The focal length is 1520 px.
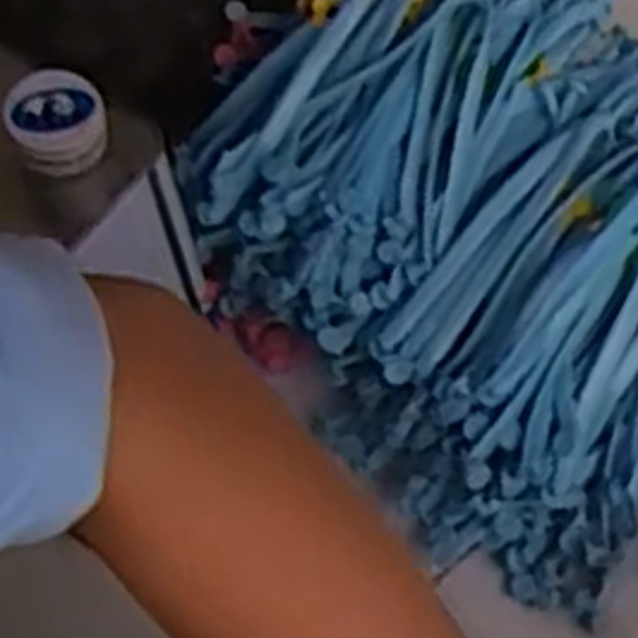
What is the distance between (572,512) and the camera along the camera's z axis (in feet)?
2.354

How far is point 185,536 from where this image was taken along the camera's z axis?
369mm

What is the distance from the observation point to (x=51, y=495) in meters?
0.333

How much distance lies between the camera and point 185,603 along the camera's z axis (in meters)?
0.372

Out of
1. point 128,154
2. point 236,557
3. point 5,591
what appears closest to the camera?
point 236,557

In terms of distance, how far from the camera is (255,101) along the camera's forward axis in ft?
2.461

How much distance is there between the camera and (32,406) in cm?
32.9

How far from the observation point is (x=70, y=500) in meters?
0.338

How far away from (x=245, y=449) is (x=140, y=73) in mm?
467

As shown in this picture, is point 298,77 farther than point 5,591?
No

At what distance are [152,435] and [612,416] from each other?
396mm

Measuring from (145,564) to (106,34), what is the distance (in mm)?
465

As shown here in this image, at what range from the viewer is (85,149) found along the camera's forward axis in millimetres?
583

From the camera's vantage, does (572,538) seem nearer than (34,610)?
Yes

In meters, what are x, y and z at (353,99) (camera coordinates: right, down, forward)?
(0.017, -0.104, 0.718)

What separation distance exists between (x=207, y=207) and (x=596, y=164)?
0.187 meters

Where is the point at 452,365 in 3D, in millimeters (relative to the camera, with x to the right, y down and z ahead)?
(62, 22, 702)

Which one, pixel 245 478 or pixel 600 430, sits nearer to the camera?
pixel 245 478

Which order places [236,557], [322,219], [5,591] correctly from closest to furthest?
[236,557] → [322,219] → [5,591]

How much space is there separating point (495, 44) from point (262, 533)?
41.8 centimetres

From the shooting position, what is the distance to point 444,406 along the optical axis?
707 mm

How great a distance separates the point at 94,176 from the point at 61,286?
0.862ft

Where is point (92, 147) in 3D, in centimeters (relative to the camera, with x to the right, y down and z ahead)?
(-8.6, -6.5, 58.4)
